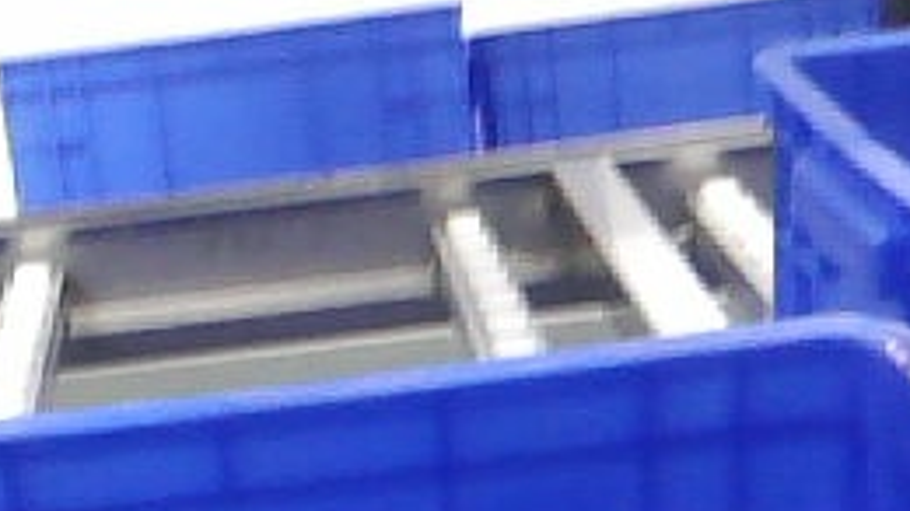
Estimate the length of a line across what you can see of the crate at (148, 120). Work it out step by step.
Real size ~ 39.2 cm
Edges: (12, 136), (467, 81)
Apparent size = sqrt((467 - 12)**2 + (136 - 81)**2) = 458 px
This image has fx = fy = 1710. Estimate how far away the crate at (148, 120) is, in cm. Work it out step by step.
Depth = focal length * real size / apparent size = 1710 * 39.2 / 458 = 146.4 cm
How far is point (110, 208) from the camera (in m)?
1.167
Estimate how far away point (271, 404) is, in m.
0.533
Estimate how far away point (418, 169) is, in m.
1.172
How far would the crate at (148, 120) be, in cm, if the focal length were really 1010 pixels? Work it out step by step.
Depth = focal length * real size / apparent size = 1010 * 39.2 / 458 = 86.4 cm
